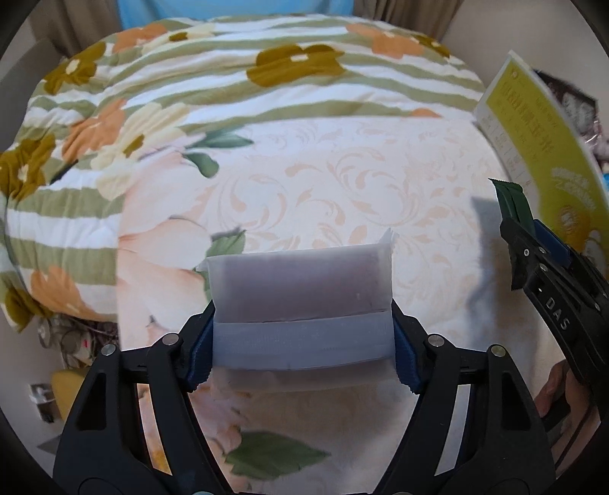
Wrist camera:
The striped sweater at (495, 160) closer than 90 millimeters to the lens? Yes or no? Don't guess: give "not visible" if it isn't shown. not visible
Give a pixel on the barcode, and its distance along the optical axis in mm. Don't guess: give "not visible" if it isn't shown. not visible
Give me the depth of the white packet at (300, 289). Answer in mm. Don't guess: give "not visible" if it isn't shown. Around 95 millimeters.
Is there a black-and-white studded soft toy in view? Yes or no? No.
Under 73 millimeters from the camera, point (174, 211)? Yes or no? No.
Measure how far point (138, 257) and point (306, 360) are from each other. Answer in mm. Around 138 millimeters.
